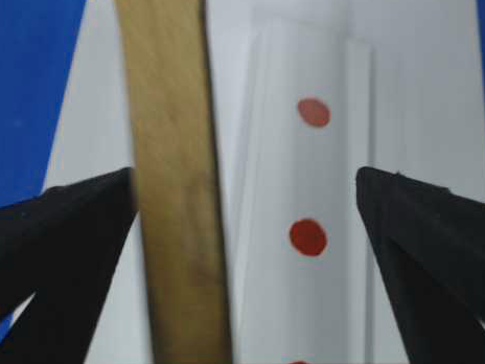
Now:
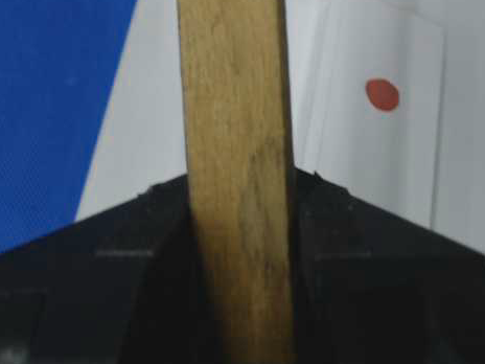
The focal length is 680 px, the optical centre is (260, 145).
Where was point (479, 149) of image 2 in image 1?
[412, 155]
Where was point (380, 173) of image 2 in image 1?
[316, 184]
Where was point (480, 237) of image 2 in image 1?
hidden
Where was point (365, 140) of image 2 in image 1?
[300, 155]
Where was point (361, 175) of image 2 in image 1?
[297, 188]
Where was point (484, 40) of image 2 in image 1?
[411, 54]
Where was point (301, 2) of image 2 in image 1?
[234, 32]
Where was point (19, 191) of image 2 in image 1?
out of view
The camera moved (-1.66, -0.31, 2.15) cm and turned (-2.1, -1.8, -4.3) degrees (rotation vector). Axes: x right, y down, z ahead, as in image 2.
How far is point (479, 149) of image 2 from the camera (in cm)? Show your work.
Same point in image 1: (412, 155)
Lens distortion: small
Corrected for the turn = (412, 155) rotated by (2.1, 1.8, 4.3) degrees = (434, 142)
Parallax in x = 434 - 479 = -45 px
Pixels from centre = 434 - 260 = 174 px
Depth = (focal length · move right - pixels from centre · move ahead) / parallax = (680 · (-1.66) - 174 · 2.15) / (-45) = (-1128.8 - 374.1) / (-45) = -1502.9 / (-45) = 33.4 cm
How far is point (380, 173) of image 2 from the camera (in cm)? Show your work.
Same point in image 1: (316, 184)
Lens distortion: small
Corrected for the turn = (316, 184) rotated by (2.1, 1.8, 4.3) degrees = (335, 164)
Parallax in x = 335 - 380 = -45 px
Pixels from centre = 335 - 260 = 75 px
Depth = (focal length · move right - pixels from centre · move ahead) / parallax = (680 · (-1.66) - 75 · 2.15) / (-45) = (-1128.8 - 161.25) / (-45) = -1290.05 / (-45) = 28.7 cm
